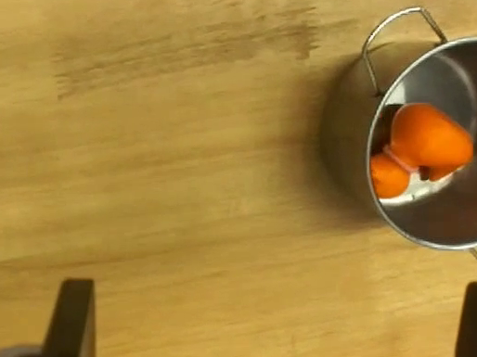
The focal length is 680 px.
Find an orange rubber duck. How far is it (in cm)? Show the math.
Position in the image: (429, 144)
Edge pixels: (400, 107), (428, 178)
Span in pixels = √((428 - 400)² + (178 - 107)²) = 76 px
Real span ≈ 4.0 cm
Depth = focal length × real span / span in pixels = 680 × 4.0 / 76 = 35.8 cm
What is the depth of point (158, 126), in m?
0.354
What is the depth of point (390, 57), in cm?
31.9
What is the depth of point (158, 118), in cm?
35.3
